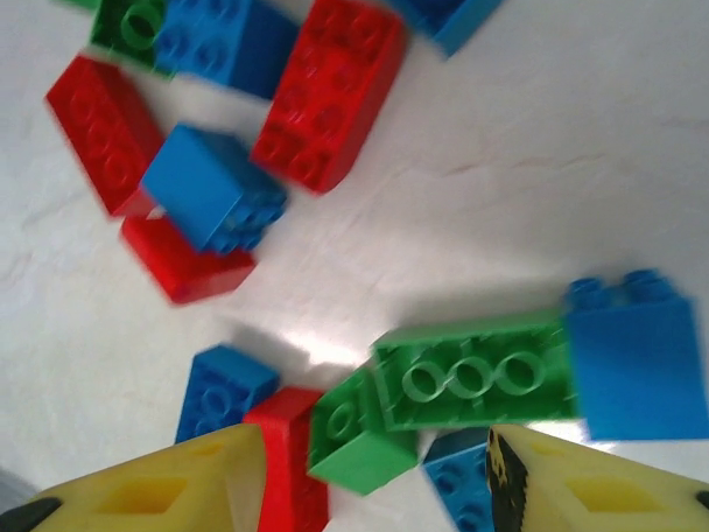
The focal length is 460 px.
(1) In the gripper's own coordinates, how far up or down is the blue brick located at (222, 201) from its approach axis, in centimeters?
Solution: 2.4 cm up.
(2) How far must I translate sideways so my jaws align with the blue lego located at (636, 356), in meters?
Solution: 0.070 m right.
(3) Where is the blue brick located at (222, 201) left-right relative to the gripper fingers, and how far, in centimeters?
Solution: 5.4 cm left.
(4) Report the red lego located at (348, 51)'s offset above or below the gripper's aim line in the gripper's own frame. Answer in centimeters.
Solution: 7.2 cm up.
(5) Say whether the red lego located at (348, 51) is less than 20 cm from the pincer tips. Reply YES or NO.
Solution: YES.
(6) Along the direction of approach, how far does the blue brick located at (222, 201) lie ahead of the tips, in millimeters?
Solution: About 91 mm.
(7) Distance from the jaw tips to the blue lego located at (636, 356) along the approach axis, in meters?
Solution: About 0.032 m.
